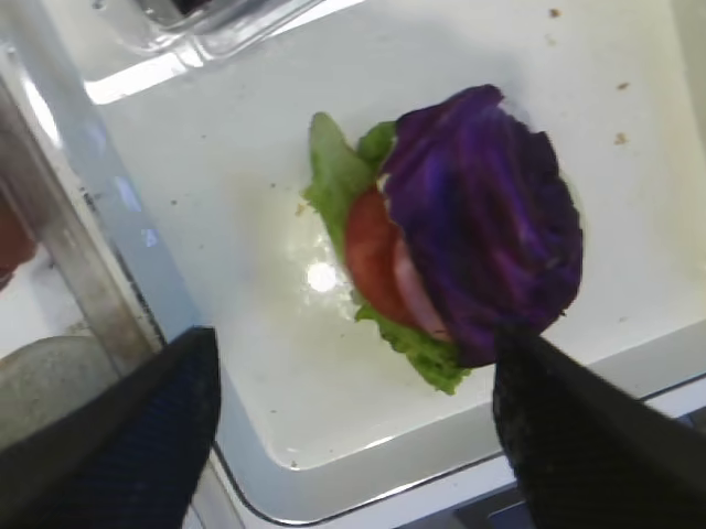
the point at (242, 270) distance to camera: 232 millimetres.
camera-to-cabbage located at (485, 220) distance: 180 millimetres.
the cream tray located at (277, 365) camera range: 244 millimetres.
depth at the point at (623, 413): 79 millimetres.
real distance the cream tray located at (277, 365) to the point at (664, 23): 217 millimetres.
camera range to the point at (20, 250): 187 millimetres.
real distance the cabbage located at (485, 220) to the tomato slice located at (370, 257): 44 millimetres.
